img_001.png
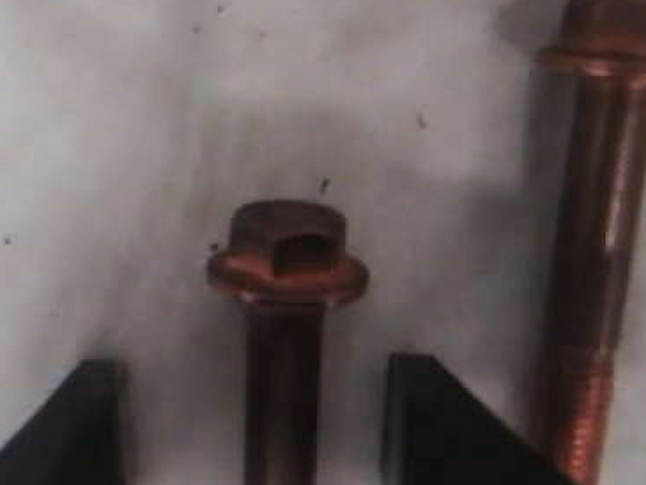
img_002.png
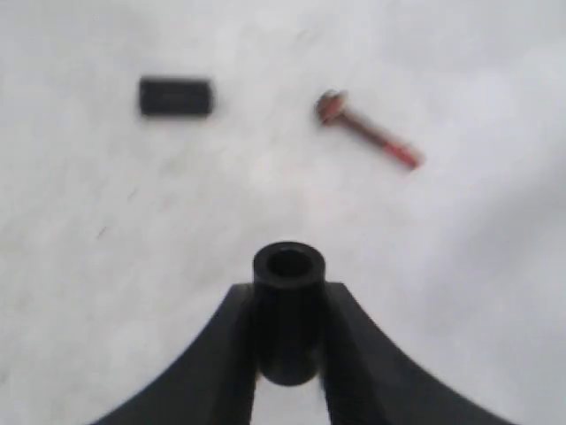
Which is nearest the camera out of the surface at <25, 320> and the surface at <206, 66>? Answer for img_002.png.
The surface at <25, 320>.
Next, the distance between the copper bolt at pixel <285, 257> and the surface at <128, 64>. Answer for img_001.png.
Around 3.4 cm.
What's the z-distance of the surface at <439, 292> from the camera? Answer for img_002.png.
Around 30.8 cm.
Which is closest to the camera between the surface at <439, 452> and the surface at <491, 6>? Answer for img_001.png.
The surface at <439, 452>.
